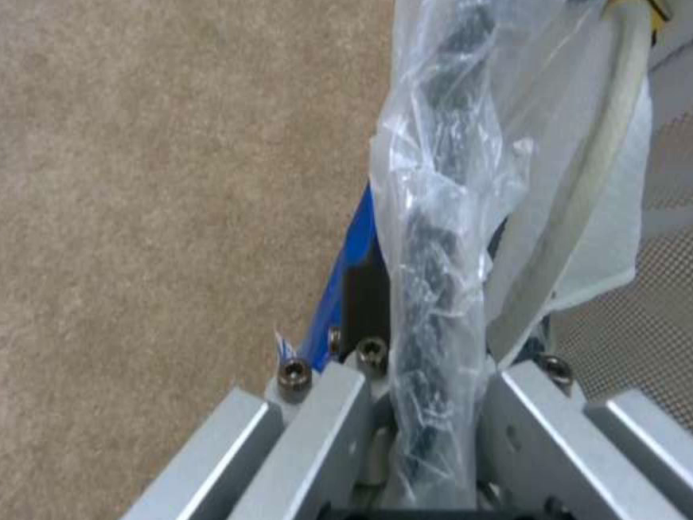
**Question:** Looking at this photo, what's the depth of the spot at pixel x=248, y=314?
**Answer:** 37.9 centimeters

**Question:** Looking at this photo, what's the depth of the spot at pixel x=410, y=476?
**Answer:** 8.8 centimeters

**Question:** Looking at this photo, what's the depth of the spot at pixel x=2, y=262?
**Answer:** 38.0 centimeters

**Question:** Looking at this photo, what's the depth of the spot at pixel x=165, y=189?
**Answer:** 40.9 centimeters

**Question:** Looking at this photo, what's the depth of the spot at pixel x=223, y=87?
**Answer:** 44.6 centimeters

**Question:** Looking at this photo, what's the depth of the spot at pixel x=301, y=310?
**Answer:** 38.1 centimeters

